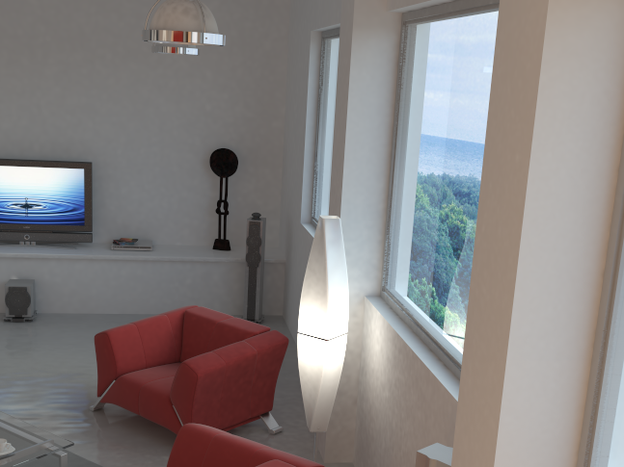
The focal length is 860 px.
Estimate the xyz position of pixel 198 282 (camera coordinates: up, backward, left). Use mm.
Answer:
(-533, -9223, 1230)

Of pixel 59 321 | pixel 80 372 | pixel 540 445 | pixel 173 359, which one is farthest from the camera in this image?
pixel 59 321

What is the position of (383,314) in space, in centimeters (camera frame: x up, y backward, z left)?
(-50, -522, -44)

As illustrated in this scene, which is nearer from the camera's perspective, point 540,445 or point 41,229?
point 540,445

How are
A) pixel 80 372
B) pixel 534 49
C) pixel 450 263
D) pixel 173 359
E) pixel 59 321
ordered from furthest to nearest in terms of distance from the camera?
pixel 59 321
pixel 80 372
pixel 173 359
pixel 450 263
pixel 534 49

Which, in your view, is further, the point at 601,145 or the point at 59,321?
the point at 59,321

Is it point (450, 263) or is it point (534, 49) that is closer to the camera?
point (534, 49)

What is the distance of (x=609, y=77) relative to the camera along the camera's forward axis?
8.81 ft

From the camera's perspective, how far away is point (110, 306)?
9113 mm

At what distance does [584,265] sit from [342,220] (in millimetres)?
2828

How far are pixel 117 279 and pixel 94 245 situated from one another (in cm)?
61

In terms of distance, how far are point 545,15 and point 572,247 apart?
0.73 m

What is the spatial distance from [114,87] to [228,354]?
4432 mm

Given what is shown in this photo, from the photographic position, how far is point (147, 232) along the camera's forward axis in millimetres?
9628

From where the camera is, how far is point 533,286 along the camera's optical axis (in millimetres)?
2776

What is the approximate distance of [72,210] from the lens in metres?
9.22

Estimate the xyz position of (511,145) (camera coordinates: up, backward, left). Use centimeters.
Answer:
(29, -284, -66)

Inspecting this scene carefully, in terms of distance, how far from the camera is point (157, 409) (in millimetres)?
5895

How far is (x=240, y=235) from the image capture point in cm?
981

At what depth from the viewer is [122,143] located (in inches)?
371

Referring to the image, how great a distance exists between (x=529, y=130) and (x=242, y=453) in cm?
244

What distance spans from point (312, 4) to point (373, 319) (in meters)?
3.71

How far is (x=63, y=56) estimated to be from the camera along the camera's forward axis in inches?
360
